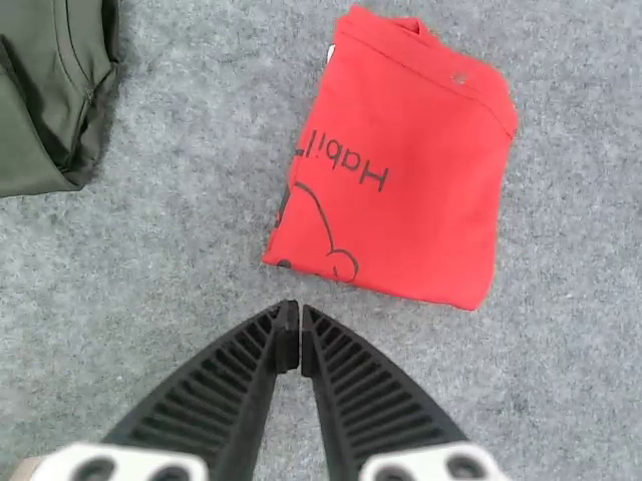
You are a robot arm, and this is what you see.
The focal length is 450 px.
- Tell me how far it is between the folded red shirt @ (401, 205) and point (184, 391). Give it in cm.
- approx. 23 centimeters
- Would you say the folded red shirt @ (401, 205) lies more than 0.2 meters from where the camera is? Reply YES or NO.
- YES
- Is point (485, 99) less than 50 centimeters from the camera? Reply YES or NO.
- YES
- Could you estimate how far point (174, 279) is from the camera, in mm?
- approx. 280 millimeters
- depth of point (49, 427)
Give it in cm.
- approx. 26 centimeters
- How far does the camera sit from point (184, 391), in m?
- approx. 0.09 meters
